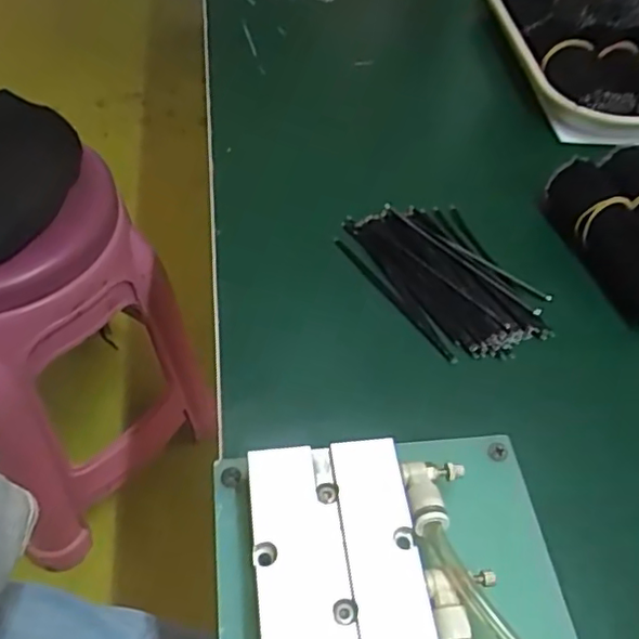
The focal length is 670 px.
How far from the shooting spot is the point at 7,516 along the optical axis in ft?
1.11

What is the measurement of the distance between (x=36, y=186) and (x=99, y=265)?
0.11m

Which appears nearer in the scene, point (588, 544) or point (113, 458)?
point (588, 544)

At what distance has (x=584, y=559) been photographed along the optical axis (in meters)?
0.26

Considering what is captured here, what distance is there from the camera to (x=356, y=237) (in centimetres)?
36.6

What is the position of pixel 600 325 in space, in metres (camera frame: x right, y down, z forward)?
(0.145, 0.003, 0.345)

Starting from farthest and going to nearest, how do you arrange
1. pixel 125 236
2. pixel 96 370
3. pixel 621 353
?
pixel 96 370 > pixel 125 236 > pixel 621 353

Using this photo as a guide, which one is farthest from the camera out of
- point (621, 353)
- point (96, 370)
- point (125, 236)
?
point (96, 370)

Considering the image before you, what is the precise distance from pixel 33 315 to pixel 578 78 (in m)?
0.55

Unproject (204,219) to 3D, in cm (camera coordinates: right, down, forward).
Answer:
(-28.9, -25.1, 167.3)

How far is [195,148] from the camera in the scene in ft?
5.53

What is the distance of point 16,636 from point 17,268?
399mm

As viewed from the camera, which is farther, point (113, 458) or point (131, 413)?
point (131, 413)

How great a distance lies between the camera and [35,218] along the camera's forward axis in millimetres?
718

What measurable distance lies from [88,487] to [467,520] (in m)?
0.78

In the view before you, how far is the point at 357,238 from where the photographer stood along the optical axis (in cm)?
36.5

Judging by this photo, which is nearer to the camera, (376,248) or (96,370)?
(376,248)

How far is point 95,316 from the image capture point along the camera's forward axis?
29.98 inches

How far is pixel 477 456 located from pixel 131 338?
104.9 centimetres

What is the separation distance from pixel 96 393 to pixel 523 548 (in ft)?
3.60

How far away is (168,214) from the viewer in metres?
1.70

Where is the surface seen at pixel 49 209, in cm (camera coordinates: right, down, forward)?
(-29.3, -11.9, 72.6)

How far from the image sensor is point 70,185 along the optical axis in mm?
728
